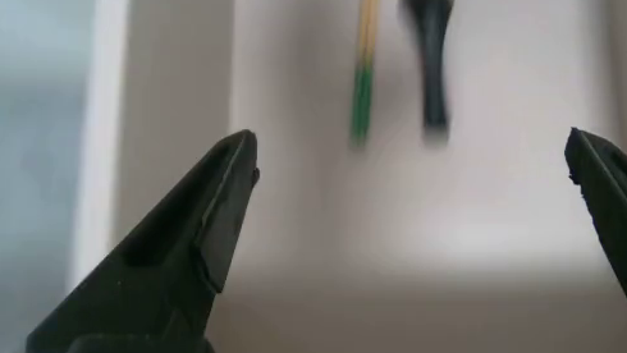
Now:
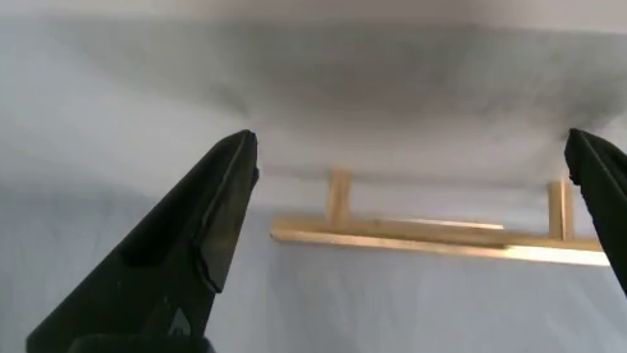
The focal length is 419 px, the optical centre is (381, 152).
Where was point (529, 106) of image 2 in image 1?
out of view
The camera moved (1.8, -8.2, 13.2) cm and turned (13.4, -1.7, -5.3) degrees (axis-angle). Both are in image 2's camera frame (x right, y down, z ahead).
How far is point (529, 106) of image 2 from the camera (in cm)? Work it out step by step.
In image 1: out of view, so can't triangulate
Depth by eye: about 12.8 cm
